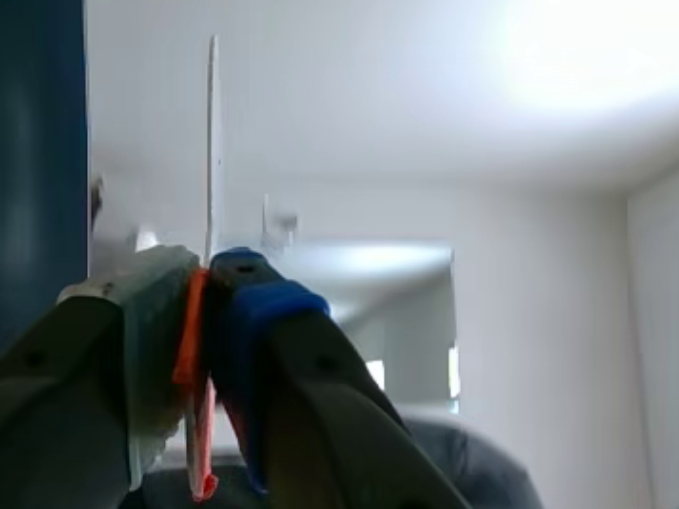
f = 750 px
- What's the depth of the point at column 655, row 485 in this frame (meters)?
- 2.752 m.
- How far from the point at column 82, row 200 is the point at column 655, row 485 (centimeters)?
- approx 268.5 cm
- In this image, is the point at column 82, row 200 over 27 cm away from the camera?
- Yes.
